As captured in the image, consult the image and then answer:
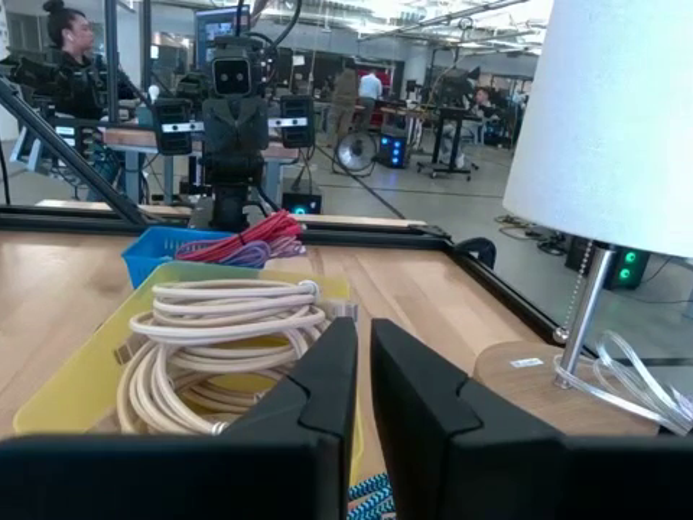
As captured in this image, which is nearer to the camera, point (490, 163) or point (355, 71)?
point (355, 71)

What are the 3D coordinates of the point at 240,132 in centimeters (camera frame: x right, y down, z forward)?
(-11.9, -14.2, 51.4)

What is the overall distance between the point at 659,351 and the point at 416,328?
2.53m

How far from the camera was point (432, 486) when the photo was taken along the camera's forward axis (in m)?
0.07

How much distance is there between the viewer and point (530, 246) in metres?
4.05

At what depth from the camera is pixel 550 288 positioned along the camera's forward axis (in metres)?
3.17

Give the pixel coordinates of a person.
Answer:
(71, 52)

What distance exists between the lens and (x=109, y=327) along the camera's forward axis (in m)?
0.33

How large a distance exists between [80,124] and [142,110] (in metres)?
0.30

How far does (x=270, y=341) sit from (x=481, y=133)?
4900mm

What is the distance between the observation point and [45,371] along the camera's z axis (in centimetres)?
37.5

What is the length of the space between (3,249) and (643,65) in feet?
2.36

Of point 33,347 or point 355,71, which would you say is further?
point 355,71

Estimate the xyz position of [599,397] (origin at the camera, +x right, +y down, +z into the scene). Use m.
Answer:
(0.197, 0.107, 0.375)

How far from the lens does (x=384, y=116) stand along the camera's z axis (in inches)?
179.86

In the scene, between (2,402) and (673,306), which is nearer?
(2,402)

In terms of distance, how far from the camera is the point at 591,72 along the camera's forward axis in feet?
0.93

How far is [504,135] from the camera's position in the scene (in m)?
4.84
